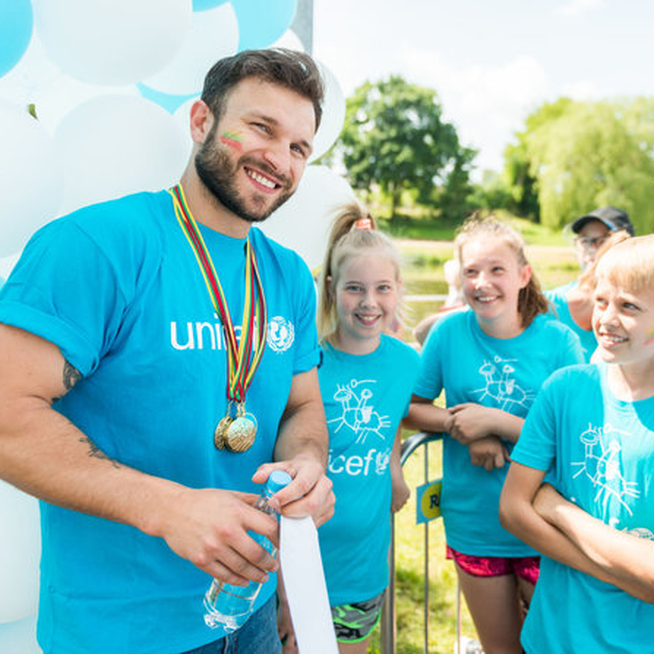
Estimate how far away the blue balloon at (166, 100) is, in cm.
238.9
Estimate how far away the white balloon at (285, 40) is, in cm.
268.4
